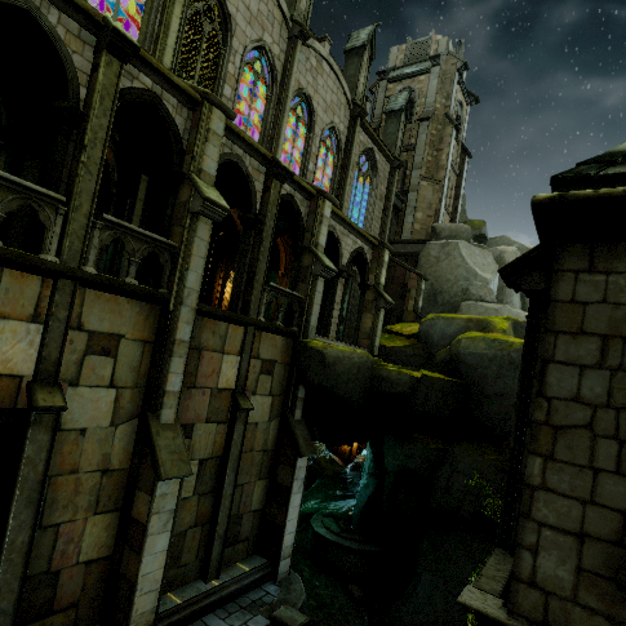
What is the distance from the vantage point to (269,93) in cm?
1826

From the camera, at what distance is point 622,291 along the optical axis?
4185 millimetres

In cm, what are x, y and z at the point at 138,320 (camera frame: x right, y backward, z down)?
(-429, -987, 20)

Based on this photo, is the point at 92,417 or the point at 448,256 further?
the point at 448,256

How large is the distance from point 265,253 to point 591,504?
1122 centimetres

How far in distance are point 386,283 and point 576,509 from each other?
2665cm

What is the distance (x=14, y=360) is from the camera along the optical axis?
7625 millimetres

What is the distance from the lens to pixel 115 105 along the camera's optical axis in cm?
901

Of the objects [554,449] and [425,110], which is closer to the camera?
[554,449]

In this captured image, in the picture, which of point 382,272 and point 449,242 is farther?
point 449,242

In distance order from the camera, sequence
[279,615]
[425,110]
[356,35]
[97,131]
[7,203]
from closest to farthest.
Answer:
1. [7,203]
2. [97,131]
3. [279,615]
4. [356,35]
5. [425,110]

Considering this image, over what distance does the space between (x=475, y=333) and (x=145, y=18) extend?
56.1 ft

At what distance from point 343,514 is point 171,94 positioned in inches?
777

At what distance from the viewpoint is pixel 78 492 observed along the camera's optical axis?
347 inches

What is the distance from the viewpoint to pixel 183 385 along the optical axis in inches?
440

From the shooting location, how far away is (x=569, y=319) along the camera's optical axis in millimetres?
4355

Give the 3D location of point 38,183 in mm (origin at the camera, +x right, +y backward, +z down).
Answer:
(-7093, -10340, -3312)

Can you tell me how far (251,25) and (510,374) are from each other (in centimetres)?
1715

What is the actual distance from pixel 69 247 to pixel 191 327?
344cm

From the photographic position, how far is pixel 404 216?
30624 millimetres

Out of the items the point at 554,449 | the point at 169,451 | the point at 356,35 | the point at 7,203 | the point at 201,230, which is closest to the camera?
the point at 554,449

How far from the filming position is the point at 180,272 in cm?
1043

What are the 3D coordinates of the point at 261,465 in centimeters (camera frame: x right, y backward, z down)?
(-187, -1436, 543)
